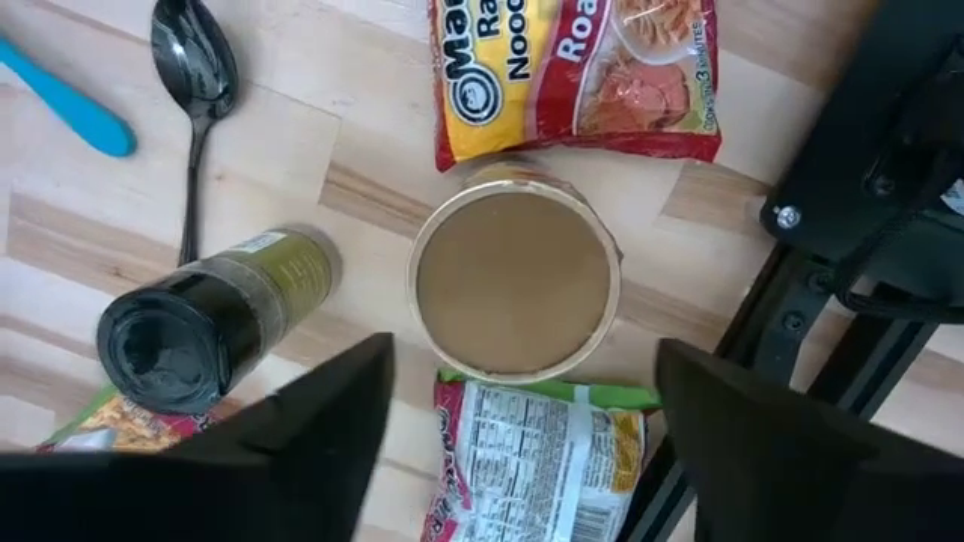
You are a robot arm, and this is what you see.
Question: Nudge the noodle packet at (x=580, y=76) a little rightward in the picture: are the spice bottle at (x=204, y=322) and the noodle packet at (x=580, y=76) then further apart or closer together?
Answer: further apart

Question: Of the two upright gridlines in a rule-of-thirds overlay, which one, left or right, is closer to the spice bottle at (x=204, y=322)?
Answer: left

